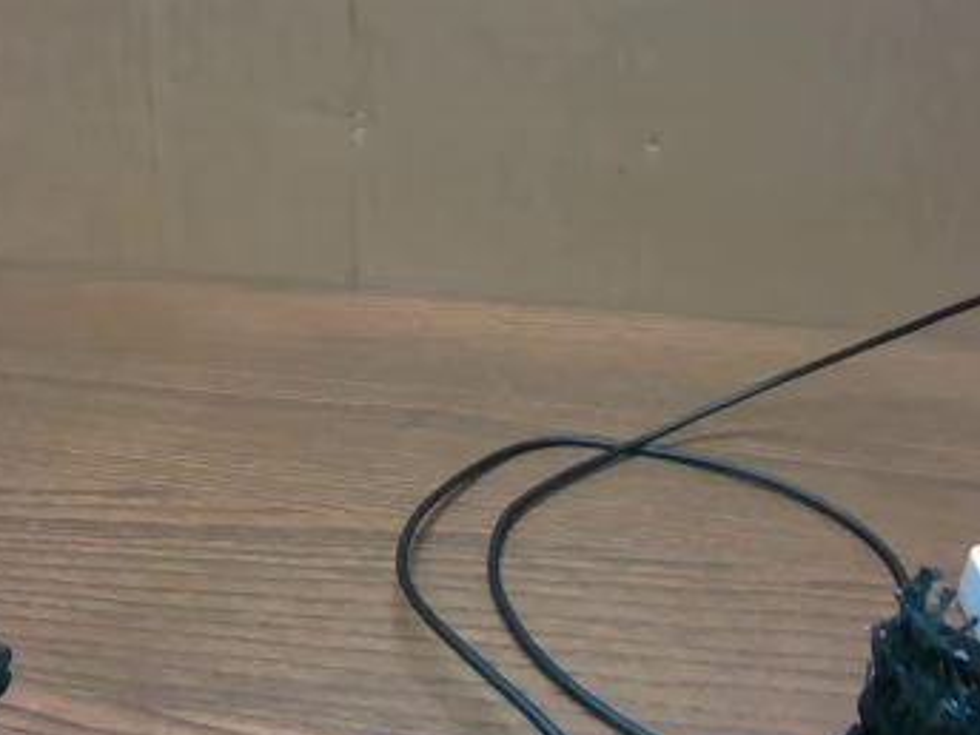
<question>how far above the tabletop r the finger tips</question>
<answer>roughly 18.9 cm</answer>
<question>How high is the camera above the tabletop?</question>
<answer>roughly 26.1 cm</answer>
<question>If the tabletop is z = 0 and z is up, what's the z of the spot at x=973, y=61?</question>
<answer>roughly 17.2 cm</answer>
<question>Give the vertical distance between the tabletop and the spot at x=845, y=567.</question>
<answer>roughly 0.0 cm</answer>
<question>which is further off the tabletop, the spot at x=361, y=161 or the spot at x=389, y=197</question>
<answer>the spot at x=361, y=161</answer>
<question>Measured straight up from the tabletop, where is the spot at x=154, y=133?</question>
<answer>roughly 10.5 cm</answer>
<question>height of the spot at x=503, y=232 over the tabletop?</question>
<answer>roughly 4.9 cm</answer>
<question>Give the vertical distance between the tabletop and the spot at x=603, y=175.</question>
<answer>roughly 9.1 cm</answer>
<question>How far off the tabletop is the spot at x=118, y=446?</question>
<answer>roughly 0.0 cm</answer>
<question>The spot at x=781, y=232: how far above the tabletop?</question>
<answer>roughly 6.1 cm</answer>
